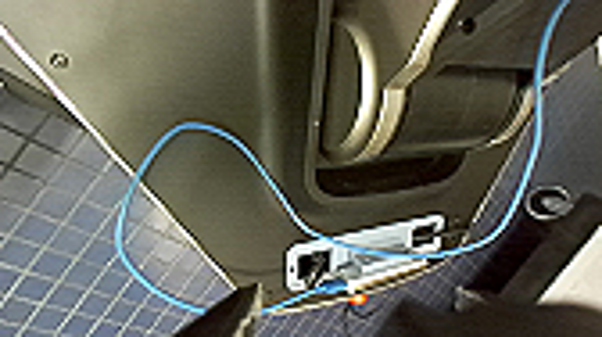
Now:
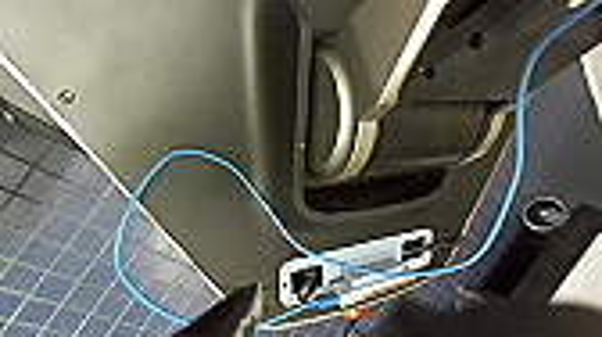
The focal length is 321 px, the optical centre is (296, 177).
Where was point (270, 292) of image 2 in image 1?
[277, 276]
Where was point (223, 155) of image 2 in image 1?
[232, 131]
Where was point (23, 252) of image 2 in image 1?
[19, 227]
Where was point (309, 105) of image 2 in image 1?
[326, 79]
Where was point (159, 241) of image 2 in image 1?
[159, 220]
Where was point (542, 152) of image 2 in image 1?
[551, 140]
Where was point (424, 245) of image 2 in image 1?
[435, 231]
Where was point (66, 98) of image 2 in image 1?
[59, 62]
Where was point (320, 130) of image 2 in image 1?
[337, 107]
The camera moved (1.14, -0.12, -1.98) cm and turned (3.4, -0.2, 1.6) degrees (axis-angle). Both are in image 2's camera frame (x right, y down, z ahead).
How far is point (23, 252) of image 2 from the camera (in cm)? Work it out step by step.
In image 1: (19, 227)
Lens distortion: small
Without the rotation = (19, 227) rotated by (-3.4, 0.2, -1.6) degrees = (19, 254)
Shift in x = 19 - 23 = -4 px, too small to triangulate
Depth ~ 52.0 cm
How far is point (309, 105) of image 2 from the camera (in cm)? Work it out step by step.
In image 1: (326, 79)
Lens distortion: small
Without the rotation = (326, 79) rotated by (-3.4, 0.2, -1.6) degrees = (324, 99)
Shift in x = 324 - 309 = 15 px
Pixels from centre = 324 - 296 = 28 px
Depth = (focal length * move right - pixels from centre * move ahead) / shift = (321 * 1.14 - 28 * (-1.98)) / 15 = (365.94 - (-55.44)) / 15 = 421.38 / 15 = 28.1 cm
